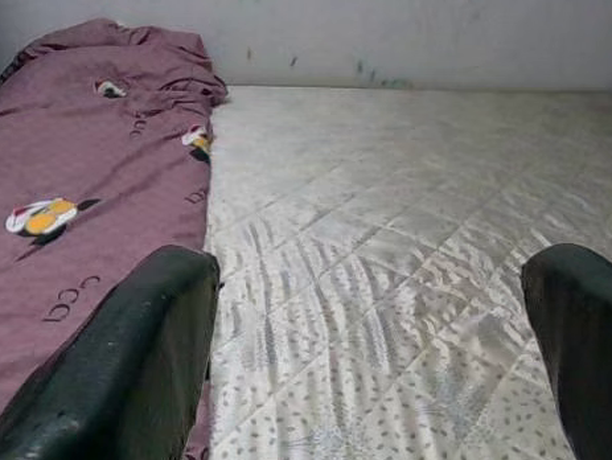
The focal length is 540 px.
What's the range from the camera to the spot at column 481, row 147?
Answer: 45.1 in.
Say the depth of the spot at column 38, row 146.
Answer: 37.7 in.
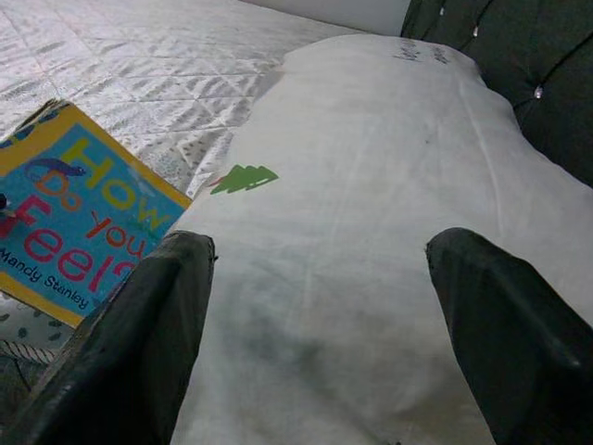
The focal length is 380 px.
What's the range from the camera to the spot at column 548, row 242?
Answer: 8.4 in.
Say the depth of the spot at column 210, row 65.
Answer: 29.4 in.
